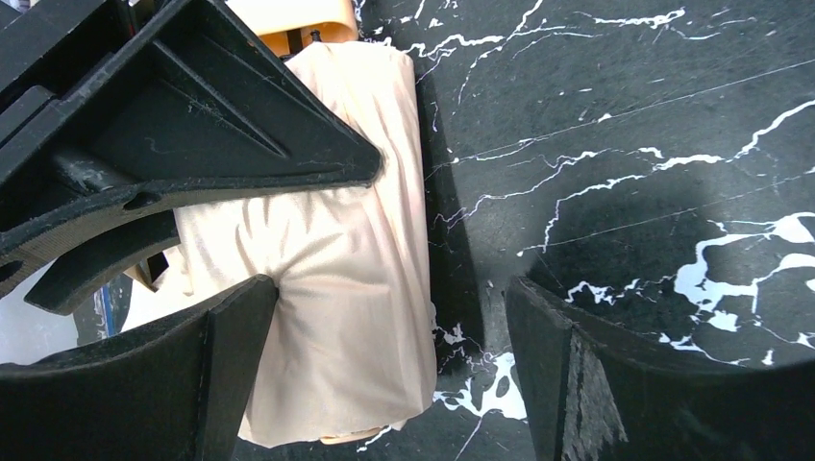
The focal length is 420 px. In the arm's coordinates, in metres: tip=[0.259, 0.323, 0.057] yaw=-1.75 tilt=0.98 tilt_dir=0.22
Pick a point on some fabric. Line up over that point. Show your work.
Fabric: at (334, 240)
Spot straight below the gripper: (386, 284)
Error right in the image ~ -0.012 m
Error up in the image ~ 0.015 m
Image right, in the arm's axes = (cos(yaw), sin(yaw)) = (cos(-1.75), sin(-1.75)) = (-0.178, -0.984)
Image up, in the arm's axes = (-sin(yaw), cos(yaw)) = (0.984, -0.178)
Move = error right * image right + error up * image up = -0.012 * (-0.178, -0.984) + 0.015 * (0.984, -0.178) = (0.017, 0.009) m
Goal = tip + move = (0.259, 0.323) + (0.017, 0.009) = (0.276, 0.332) m
Distance to move = sqrt(0.017**2 + 0.009**2) = 0.019 m
Lined up before the move (within 0.02 m)? 0.019 < 0.02, so yes
